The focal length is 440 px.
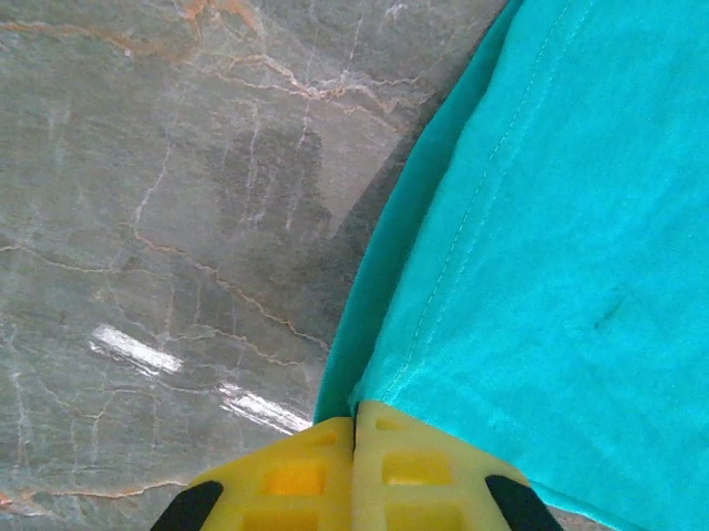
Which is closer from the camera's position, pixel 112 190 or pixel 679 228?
pixel 112 190

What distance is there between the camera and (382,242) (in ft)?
0.41

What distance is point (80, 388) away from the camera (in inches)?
4.78

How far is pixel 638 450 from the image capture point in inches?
6.53

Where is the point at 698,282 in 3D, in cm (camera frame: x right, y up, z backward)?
(12.3, -0.6, -15.2)

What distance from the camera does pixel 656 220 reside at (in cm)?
14.3

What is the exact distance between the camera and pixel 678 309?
0.15 metres

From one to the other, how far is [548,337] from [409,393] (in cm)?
5.1

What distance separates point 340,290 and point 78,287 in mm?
71

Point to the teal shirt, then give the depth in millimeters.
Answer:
(554, 221), 136 millimeters

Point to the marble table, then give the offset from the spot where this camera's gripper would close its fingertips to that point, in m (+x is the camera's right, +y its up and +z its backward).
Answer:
(134,221), offset (-0.058, 0.047, -0.022)

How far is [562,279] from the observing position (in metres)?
0.14

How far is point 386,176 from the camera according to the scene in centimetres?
12.5

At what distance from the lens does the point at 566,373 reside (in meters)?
0.15

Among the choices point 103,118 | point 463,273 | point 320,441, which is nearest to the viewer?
point 320,441

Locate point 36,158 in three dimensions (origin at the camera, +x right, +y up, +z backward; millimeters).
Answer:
(-78, 27, -108)

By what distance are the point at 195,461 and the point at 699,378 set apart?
0.596 ft

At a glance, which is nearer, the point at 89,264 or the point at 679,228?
the point at 89,264

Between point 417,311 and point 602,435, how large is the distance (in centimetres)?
9.4
